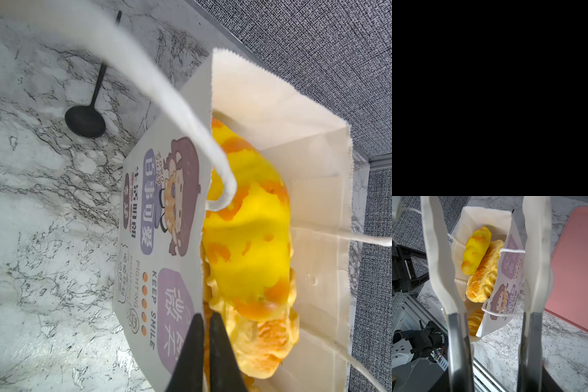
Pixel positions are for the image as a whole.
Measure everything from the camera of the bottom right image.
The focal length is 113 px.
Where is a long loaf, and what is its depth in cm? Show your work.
Pixel: (476, 250)
Opposite edges: (463, 273), (486, 227)
Span in pixels = √((486 − 463)² + (273 − 227)²) = 51 px
Actual span ≈ 10.5 cm
Depth = focal length × actual span / span in pixels = 113 × 10.5 / 51 = 23.3 cm
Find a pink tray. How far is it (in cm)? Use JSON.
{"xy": [584, 305], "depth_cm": 36.9}
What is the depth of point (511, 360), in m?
0.417
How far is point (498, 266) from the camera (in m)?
0.190
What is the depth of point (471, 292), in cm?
22.7
